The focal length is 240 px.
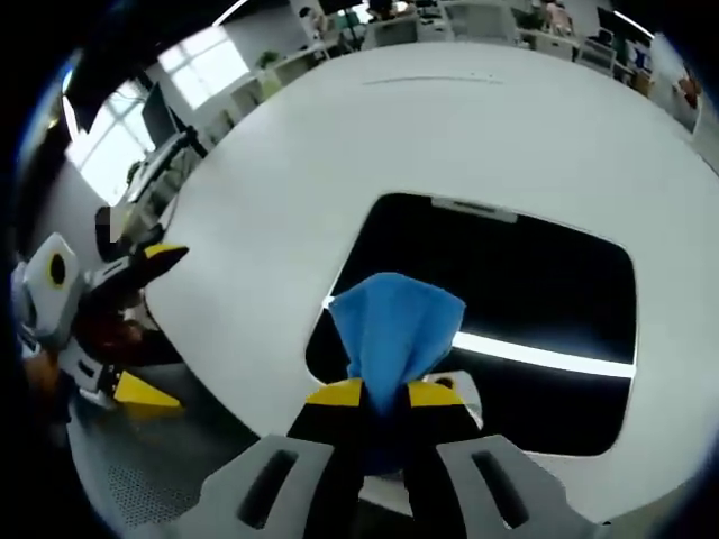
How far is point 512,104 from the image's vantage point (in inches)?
9.29

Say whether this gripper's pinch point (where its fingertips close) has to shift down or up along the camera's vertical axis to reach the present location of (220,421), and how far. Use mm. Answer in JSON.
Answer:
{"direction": "down", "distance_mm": 70}

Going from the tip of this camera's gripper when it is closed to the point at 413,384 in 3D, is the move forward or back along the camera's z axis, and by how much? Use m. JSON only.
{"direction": "back", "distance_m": 0.030}

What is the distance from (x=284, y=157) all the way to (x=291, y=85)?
65.1 cm

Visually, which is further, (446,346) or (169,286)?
(169,286)

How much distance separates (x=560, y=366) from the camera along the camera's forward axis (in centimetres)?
10.2

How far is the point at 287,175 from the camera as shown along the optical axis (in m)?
0.275

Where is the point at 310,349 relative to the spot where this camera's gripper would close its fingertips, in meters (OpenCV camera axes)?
(-0.054, -0.004, 0.027)

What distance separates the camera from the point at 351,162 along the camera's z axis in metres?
0.247

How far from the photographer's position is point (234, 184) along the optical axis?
325 mm

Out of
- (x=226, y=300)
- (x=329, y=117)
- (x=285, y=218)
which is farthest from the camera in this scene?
(x=329, y=117)

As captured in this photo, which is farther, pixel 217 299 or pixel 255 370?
pixel 217 299

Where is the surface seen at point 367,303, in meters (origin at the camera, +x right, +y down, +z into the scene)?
(-0.002, 0.014, 0.112)

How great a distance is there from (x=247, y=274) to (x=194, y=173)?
547mm

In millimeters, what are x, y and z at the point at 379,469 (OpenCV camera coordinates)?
(3, 97, 88)

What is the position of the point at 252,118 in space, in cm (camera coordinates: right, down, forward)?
(-37.2, -48.3, 54.0)

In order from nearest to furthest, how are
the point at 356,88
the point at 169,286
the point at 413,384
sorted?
the point at 413,384, the point at 169,286, the point at 356,88

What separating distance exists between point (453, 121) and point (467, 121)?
1.9cm

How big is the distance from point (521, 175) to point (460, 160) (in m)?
0.063

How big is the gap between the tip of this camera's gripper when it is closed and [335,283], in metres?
0.077

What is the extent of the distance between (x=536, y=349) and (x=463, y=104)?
0.325 metres

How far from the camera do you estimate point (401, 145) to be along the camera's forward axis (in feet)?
0.779

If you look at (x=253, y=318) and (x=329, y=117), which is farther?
(x=329, y=117)

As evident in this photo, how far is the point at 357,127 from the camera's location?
287 mm

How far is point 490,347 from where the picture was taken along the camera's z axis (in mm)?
123

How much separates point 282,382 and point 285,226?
15.0 cm

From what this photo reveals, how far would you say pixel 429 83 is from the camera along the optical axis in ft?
1.056
